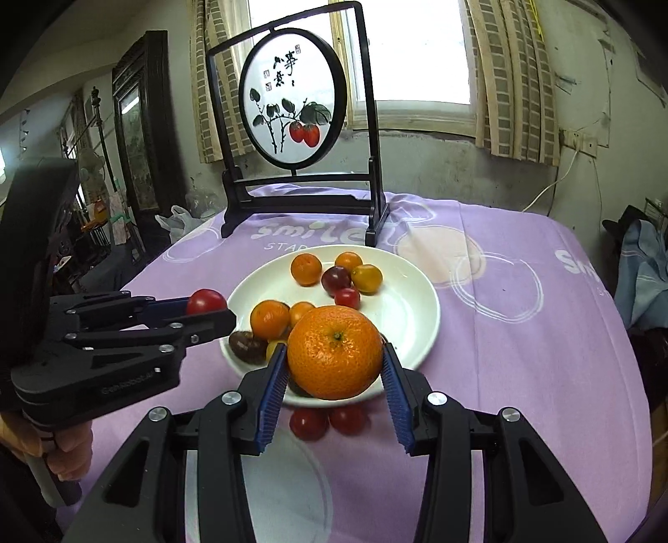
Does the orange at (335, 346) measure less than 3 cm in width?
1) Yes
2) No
2
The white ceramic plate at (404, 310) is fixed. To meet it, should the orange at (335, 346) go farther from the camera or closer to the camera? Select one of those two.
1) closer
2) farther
2
